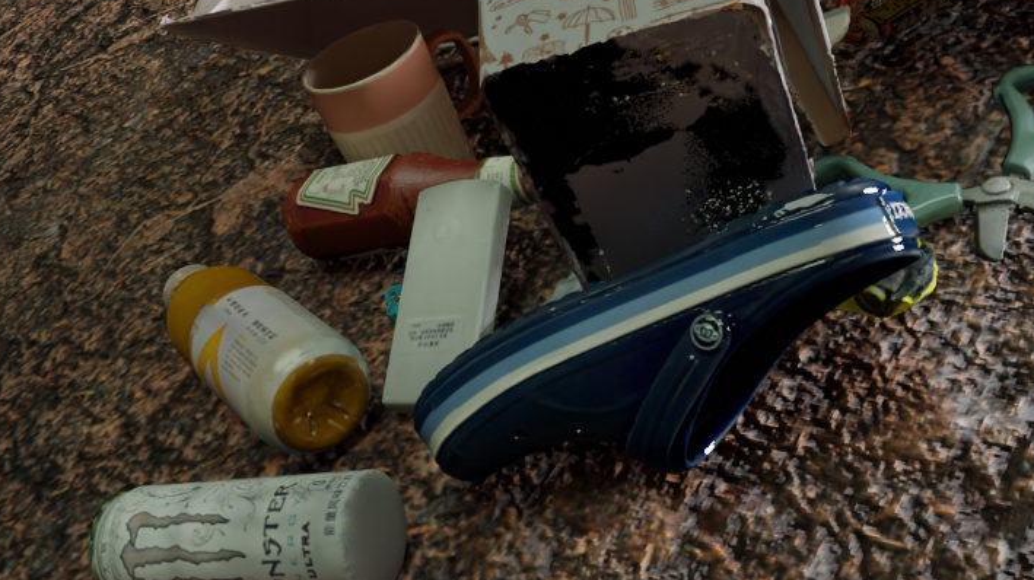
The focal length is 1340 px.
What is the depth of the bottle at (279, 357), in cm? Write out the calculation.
Edge pixels: (181, 267), (350, 435)
Real size parallel to the image plane ~ 13.6 cm
Apparent size = sqrt((350 - 181)**2 + (435 - 267)**2) = 238 px
Depth = focal length * real size / apparent size = 1340 * 13.6 / 238 = 76.6 cm
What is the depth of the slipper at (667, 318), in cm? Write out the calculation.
Edge pixels: (434, 461), (919, 247)
Real size parallel to the image plane ~ 24.6 cm
Apparent size = sqrt((919 - 434)**2 + (461 - 247)**2) = 530 px
Depth = focal length * real size / apparent size = 1340 * 24.6 / 530 = 62.2 cm
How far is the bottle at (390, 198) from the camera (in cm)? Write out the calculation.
Edge pixels: (284, 223), (521, 175)
Real size parallel to the image plane ~ 14.9 cm
Apparent size = sqrt((521 - 284)**2 + (223 - 175)**2) = 242 px
Depth = focal length * real size / apparent size = 1340 * 14.9 / 242 = 82.5 cm
